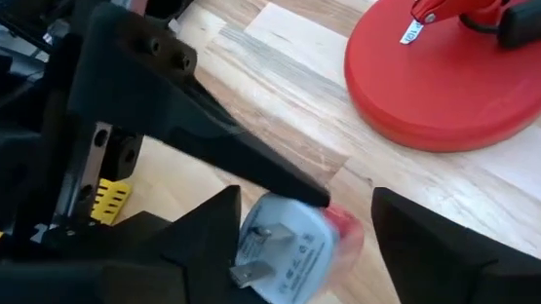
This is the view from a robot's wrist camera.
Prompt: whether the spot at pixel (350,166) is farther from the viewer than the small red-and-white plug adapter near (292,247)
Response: yes

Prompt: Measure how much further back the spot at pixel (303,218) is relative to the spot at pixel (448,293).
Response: around 1 inch

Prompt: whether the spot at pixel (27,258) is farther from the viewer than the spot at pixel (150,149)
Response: no

